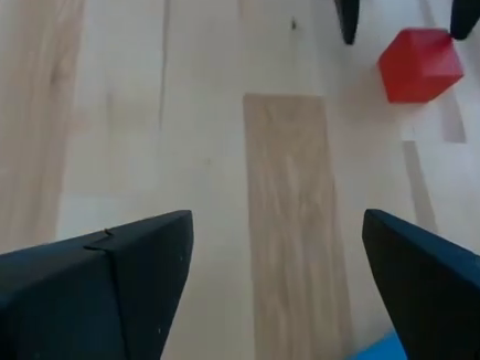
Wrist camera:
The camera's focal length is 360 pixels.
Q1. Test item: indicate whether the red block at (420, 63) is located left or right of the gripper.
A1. Right.

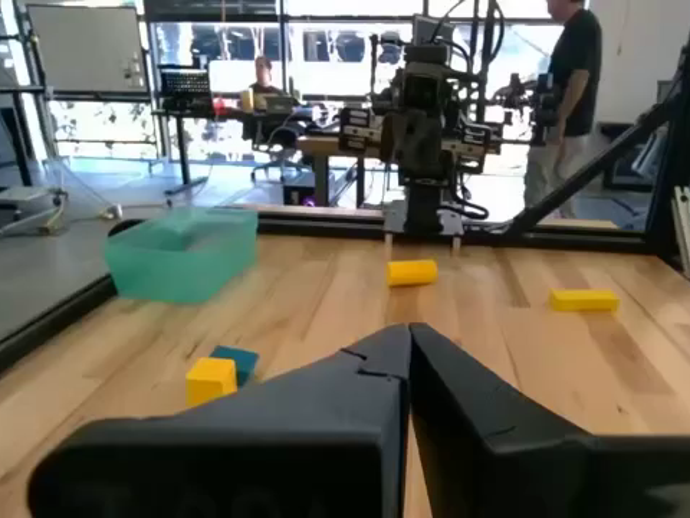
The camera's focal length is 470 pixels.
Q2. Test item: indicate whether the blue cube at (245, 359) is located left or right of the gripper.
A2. Left.

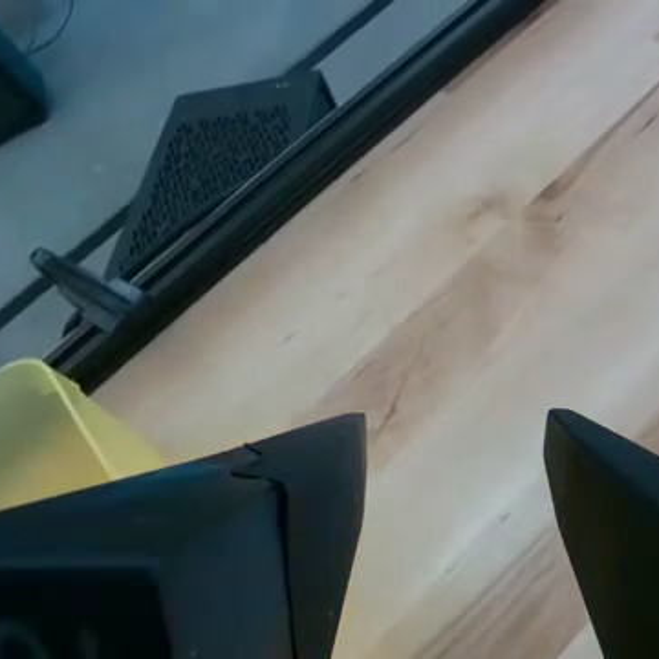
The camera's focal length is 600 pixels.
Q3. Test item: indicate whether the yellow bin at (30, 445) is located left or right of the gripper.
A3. Left.

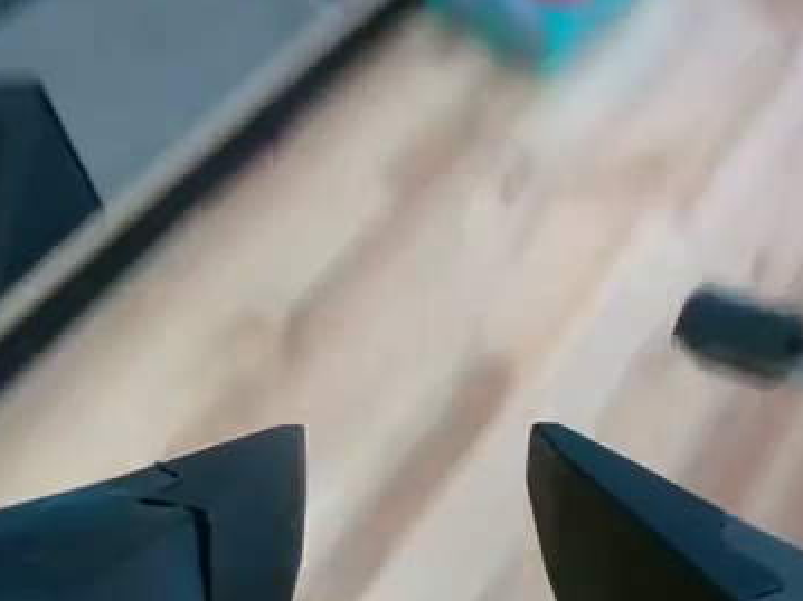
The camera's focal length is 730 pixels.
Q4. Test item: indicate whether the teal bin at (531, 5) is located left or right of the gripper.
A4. Right.

